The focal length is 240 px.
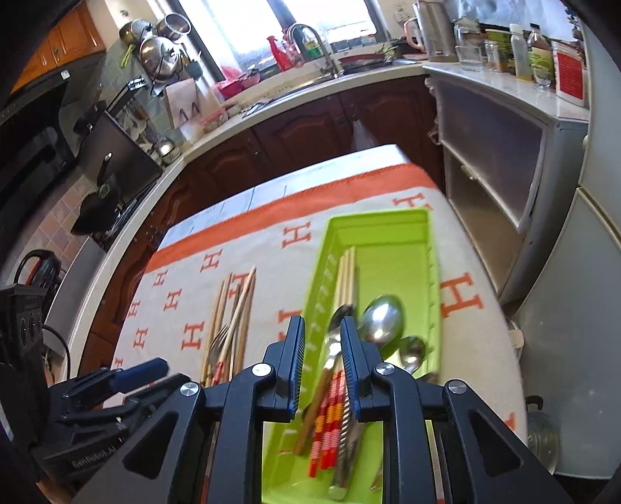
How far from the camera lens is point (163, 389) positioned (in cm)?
12.0

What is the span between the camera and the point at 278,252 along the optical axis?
345 mm

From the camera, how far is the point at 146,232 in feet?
2.114

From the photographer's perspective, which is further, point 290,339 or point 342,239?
point 342,239

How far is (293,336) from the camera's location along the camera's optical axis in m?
0.101

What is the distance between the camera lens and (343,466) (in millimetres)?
140

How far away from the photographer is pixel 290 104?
2.425 feet

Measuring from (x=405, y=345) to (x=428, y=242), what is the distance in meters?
0.111

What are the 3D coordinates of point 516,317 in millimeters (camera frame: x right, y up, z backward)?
(623, -163, -559)

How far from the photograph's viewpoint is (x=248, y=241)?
39.1cm

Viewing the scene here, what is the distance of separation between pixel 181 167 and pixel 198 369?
92.0 centimetres

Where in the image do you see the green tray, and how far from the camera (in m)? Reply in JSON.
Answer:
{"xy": [435, 271], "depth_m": 0.187}

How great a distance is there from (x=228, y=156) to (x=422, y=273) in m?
0.953

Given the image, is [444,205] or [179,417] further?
[444,205]

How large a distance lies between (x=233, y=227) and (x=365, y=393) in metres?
0.432

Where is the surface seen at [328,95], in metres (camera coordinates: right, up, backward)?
(0.031, 0.637, -0.717)

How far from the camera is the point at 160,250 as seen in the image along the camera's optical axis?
21.30 inches

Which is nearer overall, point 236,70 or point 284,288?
point 284,288
